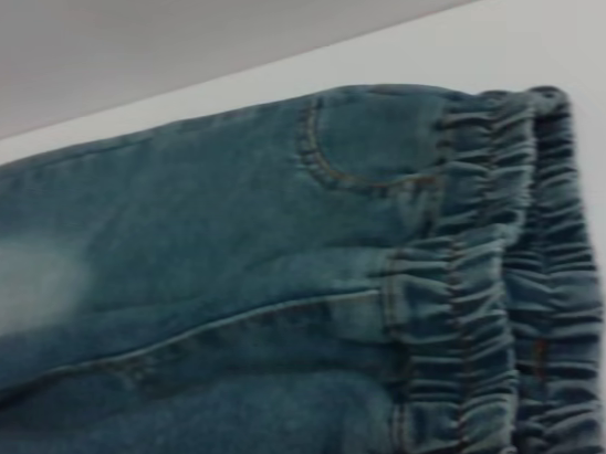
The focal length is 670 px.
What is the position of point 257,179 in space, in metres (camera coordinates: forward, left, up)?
(0.353, 0.024, 0.025)

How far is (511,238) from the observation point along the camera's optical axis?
25.5 centimetres

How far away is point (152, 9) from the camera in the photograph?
39.7 cm

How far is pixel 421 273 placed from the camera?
24.8 centimetres

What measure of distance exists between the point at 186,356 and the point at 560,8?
252 millimetres

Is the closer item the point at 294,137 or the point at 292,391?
the point at 292,391

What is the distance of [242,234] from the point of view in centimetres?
33.4

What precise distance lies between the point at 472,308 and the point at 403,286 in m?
0.027

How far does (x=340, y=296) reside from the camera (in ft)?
0.853

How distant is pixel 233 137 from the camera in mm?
381

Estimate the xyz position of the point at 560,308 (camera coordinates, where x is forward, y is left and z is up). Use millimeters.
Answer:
(244, -93, -30)

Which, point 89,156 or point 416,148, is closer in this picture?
point 416,148

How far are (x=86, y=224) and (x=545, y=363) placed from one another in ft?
0.879

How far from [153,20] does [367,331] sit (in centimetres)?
24.9

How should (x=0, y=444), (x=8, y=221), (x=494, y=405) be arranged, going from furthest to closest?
(x=8, y=221), (x=0, y=444), (x=494, y=405)

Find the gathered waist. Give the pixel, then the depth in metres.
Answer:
(493, 308), 0.236 metres

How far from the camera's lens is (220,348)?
11.11 inches

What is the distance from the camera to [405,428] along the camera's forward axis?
0.231 metres
